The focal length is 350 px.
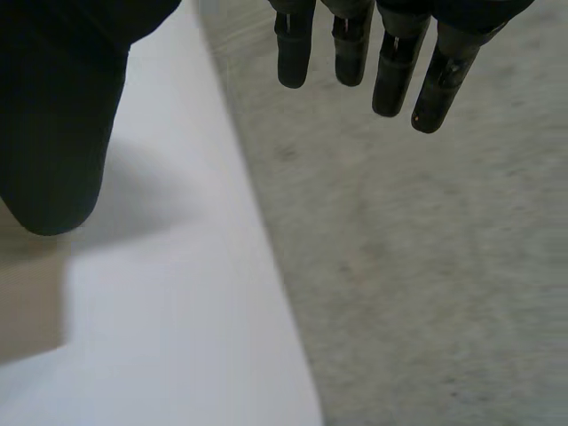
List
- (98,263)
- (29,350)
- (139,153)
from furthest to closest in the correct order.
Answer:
(139,153)
(98,263)
(29,350)

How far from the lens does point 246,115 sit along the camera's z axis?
1.853 feet

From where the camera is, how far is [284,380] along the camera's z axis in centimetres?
46.3

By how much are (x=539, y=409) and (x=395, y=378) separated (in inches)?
8.04

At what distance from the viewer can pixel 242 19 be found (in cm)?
55.2

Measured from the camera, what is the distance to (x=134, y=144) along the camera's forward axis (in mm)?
286

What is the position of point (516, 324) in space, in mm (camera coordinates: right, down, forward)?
(345, 168, 508)

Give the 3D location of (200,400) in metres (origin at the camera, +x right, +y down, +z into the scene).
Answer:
(-0.062, 0.147, 0.267)

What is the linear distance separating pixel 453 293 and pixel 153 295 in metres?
0.45

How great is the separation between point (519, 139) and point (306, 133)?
0.30 meters

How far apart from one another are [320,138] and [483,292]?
335 millimetres

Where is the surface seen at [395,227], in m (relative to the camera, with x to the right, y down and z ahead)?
(0.174, 0.027, 0.532)

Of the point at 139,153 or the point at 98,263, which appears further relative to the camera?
the point at 139,153

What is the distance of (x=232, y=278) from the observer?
38.7 cm

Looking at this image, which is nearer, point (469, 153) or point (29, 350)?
point (29, 350)

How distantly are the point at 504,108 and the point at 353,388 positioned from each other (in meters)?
0.48

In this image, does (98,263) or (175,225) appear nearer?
(98,263)

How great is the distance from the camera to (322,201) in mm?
552

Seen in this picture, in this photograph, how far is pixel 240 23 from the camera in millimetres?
554

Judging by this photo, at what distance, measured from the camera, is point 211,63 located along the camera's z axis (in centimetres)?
56.1

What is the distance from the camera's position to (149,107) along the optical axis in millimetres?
330

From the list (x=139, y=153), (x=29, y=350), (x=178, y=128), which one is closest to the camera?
(x=29, y=350)

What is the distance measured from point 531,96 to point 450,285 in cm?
28.8
